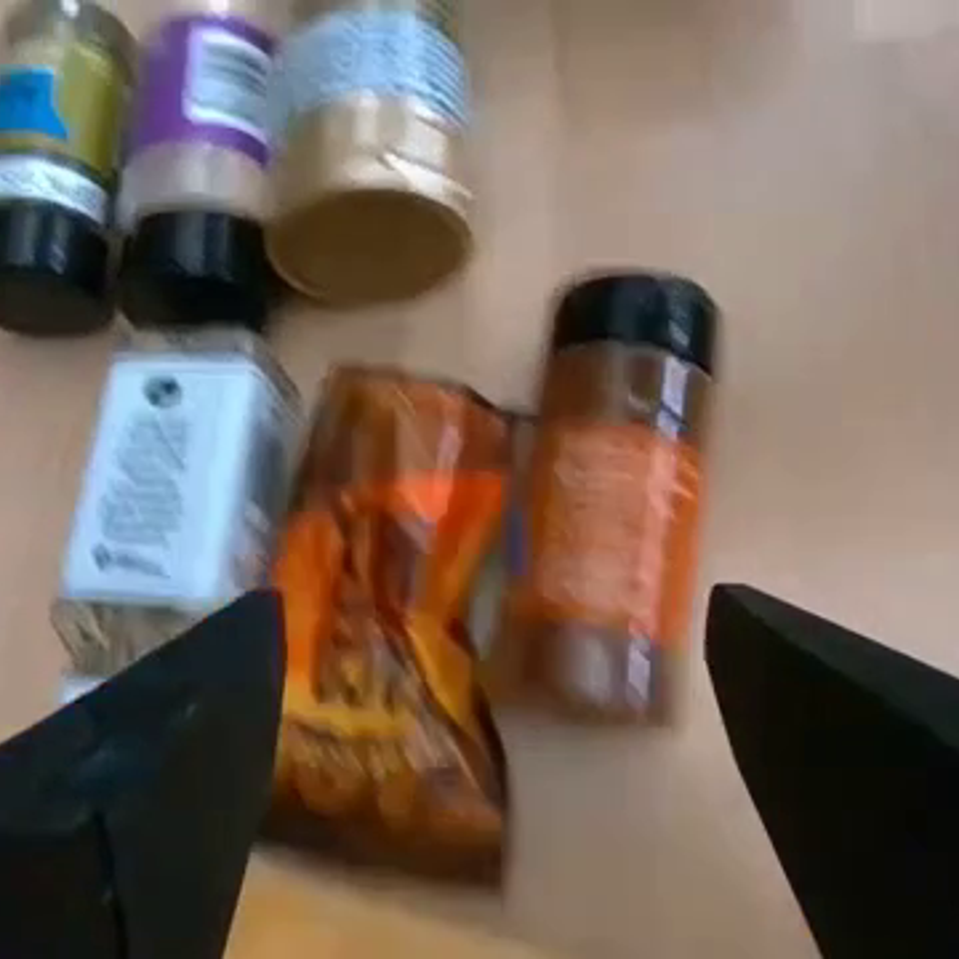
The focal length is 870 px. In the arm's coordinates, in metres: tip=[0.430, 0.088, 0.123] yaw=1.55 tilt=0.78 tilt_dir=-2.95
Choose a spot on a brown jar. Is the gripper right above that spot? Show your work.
Brown jar: pixel (590, 653)
Where the gripper would land: (556, 733)
Error right in the picture: about 0.010 m
Error up in the picture: about 0.012 m
Picture right, in the arm's axes = (cos(yaw), sin(yaw)) = (cos(1.55), sin(1.55)) = (0.021, 1.000)
Picture up, in the arm's axes = (-sin(yaw), cos(yaw)) = (-1.000, 0.021)
Move = error right * picture right + error up * picture up = 0.010 * (0.021, 1.000) + 0.012 * (-1.000, 0.021) = (-0.012, 0.010) m
New position = tip + move = (0.430, 0.088) + (-0.012, 0.010) = (0.418, 0.098) m
Distance to move = sqrt((-0.012)^2 + 0.010^2) = 0.016 m
Lined up (within 0.02 m)? 0.016 < 0.02, so yes
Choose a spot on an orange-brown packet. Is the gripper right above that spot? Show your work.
Orange-brown packet: pixel (390, 771)
Where the gripper would land: (556, 733)
Error right in the picture: about -0.039 m
Error up in the picture: about -0.010 m
Picture right, in the arm's axes = (cos(yaw), sin(yaw)) = (cos(1.55), sin(1.55)) = (0.021, 1.000)
Picture up, in the arm's axes = (-sin(yaw), cos(yaw)) = (-1.000, 0.021)
Move = error right * picture right + error up * picture up = -0.039 * (0.021, 1.000) + (-0.010) * (-1.000, 0.021) = (0.009, -0.039) m
New position = tip + move = (0.430, 0.088) + (0.009, -0.039) = (0.439, 0.049) m
Distance to move = sqrt(0.009^2 + (-0.039)^2) = 0.040 m
Lined up (within 0.02 m)? 0.040 >= 0.02, so no
